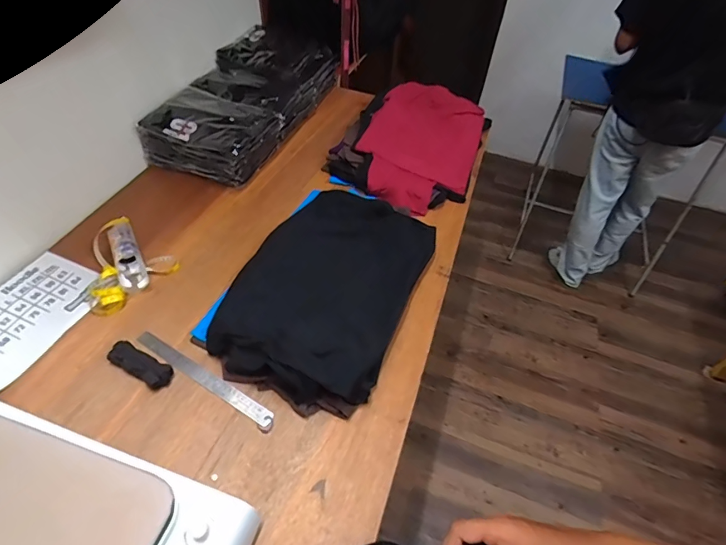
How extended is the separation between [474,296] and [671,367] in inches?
36.59

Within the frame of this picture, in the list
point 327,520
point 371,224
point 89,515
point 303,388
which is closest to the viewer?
point 89,515

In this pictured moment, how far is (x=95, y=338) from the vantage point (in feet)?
2.797

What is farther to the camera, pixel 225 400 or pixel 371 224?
pixel 371 224

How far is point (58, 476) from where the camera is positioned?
2.024 feet

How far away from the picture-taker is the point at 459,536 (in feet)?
1.377

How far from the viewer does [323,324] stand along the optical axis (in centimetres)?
84.1

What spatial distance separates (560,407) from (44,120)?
1.983 metres

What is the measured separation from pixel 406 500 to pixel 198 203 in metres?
1.130

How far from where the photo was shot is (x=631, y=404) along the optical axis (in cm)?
177.1

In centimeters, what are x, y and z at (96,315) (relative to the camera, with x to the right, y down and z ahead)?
(-55.1, 8.9, 88.4)

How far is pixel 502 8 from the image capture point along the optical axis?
2084mm

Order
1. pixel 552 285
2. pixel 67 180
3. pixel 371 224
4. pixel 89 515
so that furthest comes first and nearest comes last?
1. pixel 552 285
2. pixel 67 180
3. pixel 371 224
4. pixel 89 515

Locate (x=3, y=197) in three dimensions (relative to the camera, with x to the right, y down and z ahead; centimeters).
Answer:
(-90.3, -18.8, 107.5)

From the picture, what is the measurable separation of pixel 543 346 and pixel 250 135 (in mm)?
1498

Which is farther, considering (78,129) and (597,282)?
(597,282)

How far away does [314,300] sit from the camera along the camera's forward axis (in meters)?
0.877

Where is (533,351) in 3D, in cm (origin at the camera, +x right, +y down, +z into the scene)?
(74.8, 34.5, 187.9)

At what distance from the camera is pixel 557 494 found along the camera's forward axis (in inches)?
58.69

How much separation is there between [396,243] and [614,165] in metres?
1.142

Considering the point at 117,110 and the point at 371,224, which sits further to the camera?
the point at 117,110

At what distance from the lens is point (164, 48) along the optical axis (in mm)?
1306

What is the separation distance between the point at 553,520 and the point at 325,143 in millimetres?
1466
